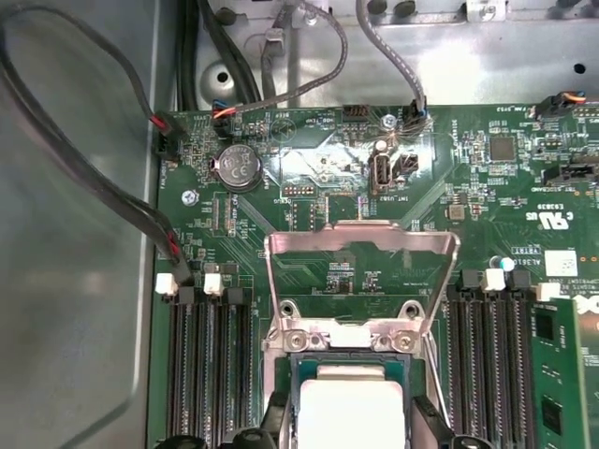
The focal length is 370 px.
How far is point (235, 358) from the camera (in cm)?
16.4
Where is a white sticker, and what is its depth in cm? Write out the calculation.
Position in the image: (560, 262)
Opposite edges: (545, 263), (577, 263)
Size in pixels = 577 − 545 = 32 px
True size ≈ 1.4 cm
Distance from the camera = focal length × true size / size in pixels = 370 × 1.4 / 32 = 16.2 cm
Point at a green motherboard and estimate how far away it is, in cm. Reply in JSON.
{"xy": [491, 175], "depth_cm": 17.0}
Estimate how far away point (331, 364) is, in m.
0.16
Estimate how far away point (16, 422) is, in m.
0.10
